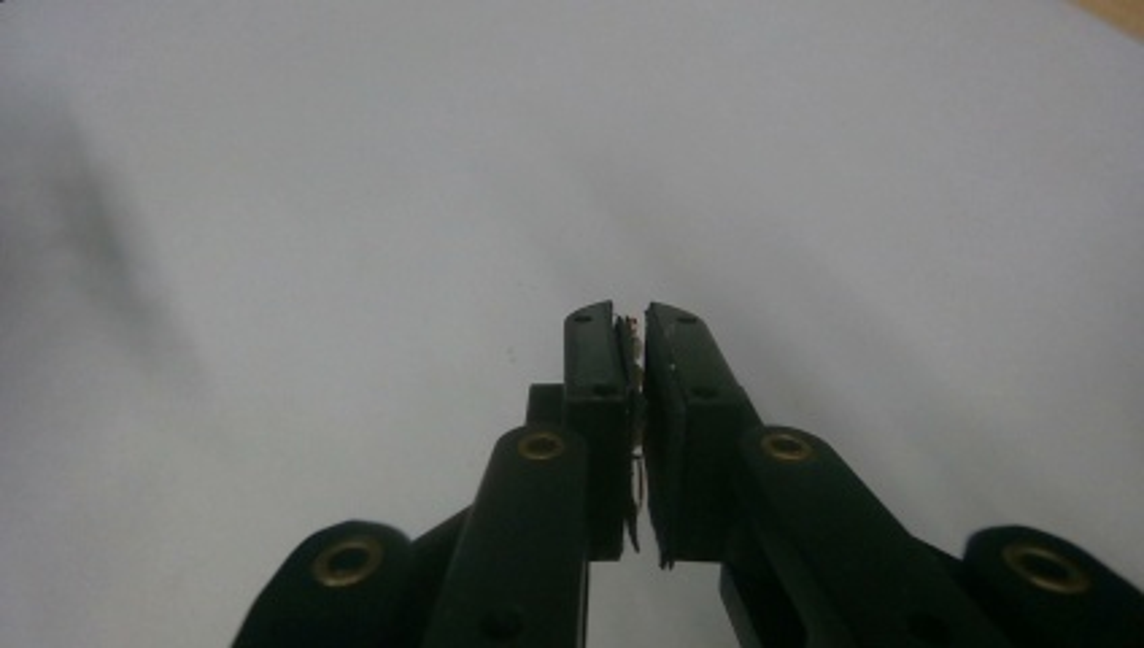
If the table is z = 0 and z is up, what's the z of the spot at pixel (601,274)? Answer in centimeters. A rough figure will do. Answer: 0 cm
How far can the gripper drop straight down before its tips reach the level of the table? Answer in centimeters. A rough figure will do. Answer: 6 cm
